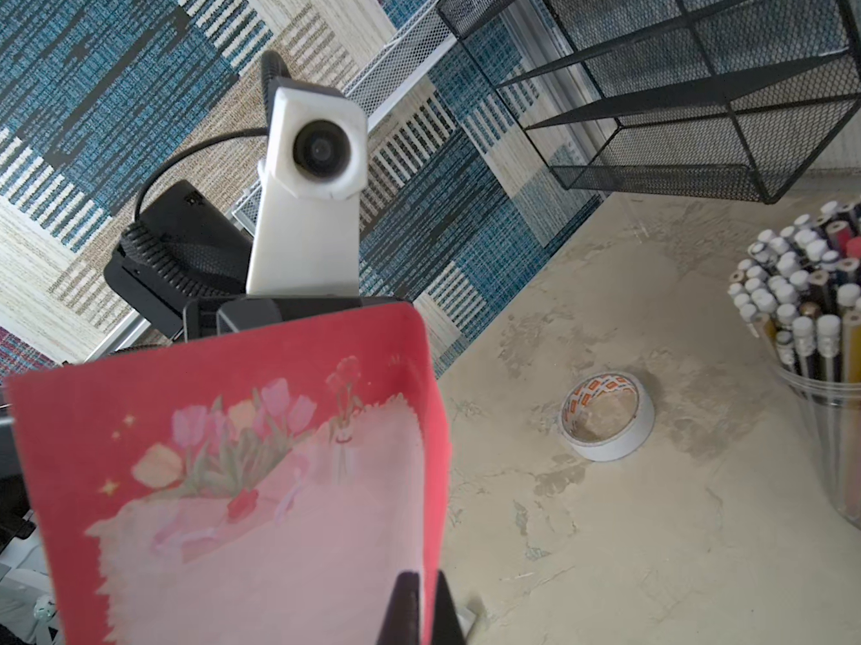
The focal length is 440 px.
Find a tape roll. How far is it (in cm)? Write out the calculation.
Position in the image: (613, 392)
Edges: (584, 379), (628, 453)
Apparent span = √((628 - 584)² + (453 - 379)²) = 86 px
Actual span ≈ 9.3 cm
Distance from the camera = focal length · actual span / apparent span = 440 · 9.3 / 86 = 47.6 cm
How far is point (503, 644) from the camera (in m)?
0.384
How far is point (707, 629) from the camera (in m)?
0.296
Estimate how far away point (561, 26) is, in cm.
59.2
